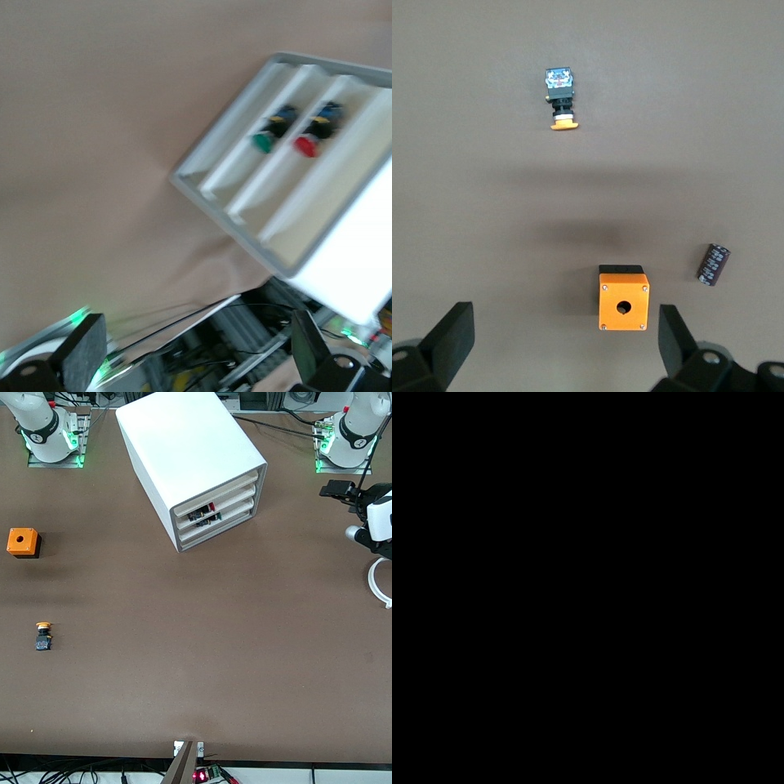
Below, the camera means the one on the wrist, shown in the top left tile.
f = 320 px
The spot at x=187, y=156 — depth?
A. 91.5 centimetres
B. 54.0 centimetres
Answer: B
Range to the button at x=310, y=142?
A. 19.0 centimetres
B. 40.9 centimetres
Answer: B
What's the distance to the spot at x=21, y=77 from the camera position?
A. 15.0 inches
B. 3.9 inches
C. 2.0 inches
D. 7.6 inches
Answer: A
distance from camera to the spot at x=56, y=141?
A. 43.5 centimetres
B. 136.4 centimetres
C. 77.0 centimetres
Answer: A
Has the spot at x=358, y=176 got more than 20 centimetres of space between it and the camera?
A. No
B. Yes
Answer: B
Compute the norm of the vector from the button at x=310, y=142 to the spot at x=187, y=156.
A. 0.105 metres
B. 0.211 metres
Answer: B
